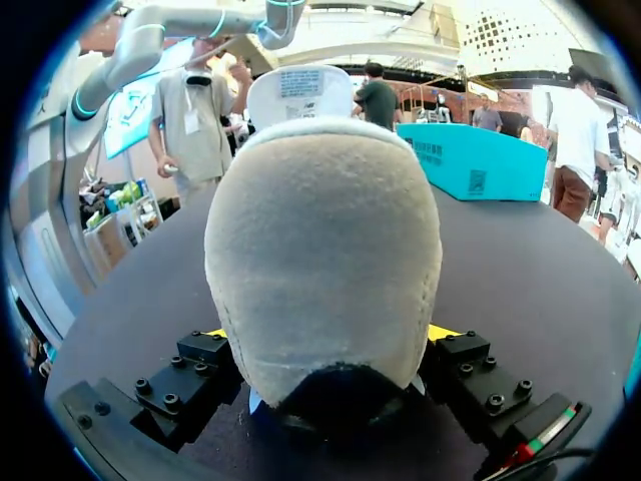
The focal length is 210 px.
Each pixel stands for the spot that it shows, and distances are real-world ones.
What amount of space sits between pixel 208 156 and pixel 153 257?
2.704ft

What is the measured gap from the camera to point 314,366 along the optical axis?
0.051 metres

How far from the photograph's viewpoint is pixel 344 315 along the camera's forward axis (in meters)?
0.051

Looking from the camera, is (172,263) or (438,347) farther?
(172,263)

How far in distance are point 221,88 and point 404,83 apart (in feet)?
21.900

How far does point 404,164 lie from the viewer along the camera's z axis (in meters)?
0.051

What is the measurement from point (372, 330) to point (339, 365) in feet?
0.044

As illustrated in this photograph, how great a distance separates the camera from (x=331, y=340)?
0.051 metres

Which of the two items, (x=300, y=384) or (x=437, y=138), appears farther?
(x=437, y=138)

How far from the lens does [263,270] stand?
1.97 inches

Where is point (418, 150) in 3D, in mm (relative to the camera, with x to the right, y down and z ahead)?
(212, -242, 464)

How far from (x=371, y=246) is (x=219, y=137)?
46.80 inches

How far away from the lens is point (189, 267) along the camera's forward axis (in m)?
0.216

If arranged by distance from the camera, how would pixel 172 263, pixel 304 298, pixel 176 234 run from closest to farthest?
pixel 304 298
pixel 172 263
pixel 176 234

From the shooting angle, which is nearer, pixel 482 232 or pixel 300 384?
pixel 300 384

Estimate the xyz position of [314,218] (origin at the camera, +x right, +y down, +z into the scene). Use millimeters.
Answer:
(-4, -6, 48)

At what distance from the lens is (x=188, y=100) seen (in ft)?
2.157

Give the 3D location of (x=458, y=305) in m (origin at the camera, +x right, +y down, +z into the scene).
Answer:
(0.097, 0.046, 0.141)

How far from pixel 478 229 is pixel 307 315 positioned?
11.00 inches

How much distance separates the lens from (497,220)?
0.845 feet

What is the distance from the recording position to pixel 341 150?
4.7 cm

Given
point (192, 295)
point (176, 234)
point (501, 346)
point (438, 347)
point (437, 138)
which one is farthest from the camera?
point (437, 138)

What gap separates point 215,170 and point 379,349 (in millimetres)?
1119
